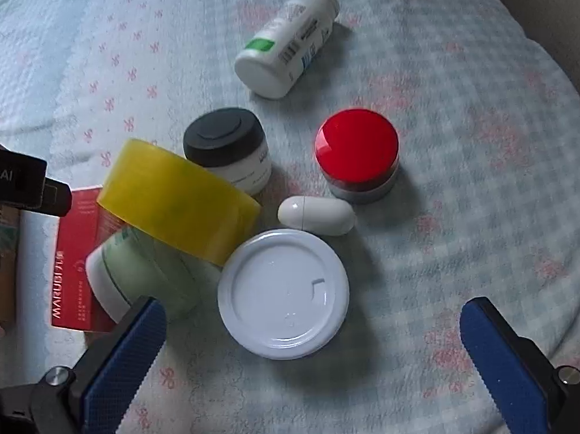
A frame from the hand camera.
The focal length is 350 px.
(1) In the real world, how wide is the red-lidded jar at column 357, row 154 (centimetres)?
Solution: 5.2
(2) ok so the tape roll at column 176, row 205 and the red-lidded jar at column 357, row 154, which one is further away from the camera in this shot
Solution: red-lidded jar
(3) Between the bottle at column 288, row 41 and the white capsule at column 317, row 214, which is further from where the shot was taken?
Solution: bottle
(4) how far apart the green jar at column 136, row 268 and the bed at column 481, row 211
Answer in centimetres.
Solution: 22.7
(5) the white lid at column 283, row 294 vs the bed at column 481, row 211, which is further away
Solution: bed
